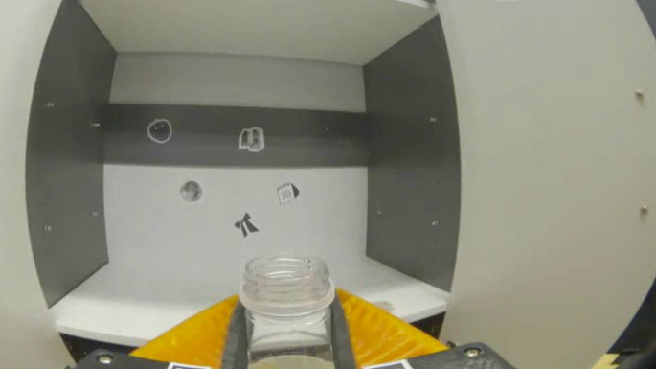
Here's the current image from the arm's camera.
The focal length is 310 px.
Input: If I'm looking through this camera, how far away is point [535, 102]? Roughly is fine.
Output: It's roughly 10 inches from the lens.
Input: Guess how far point [372, 179] is from the lens. Roughly is fine.
Output: About 24 inches from the camera.
Input: If I'm looking through this camera, how far away is point [436, 192]? Roughly is fine.
Output: Around 17 inches.
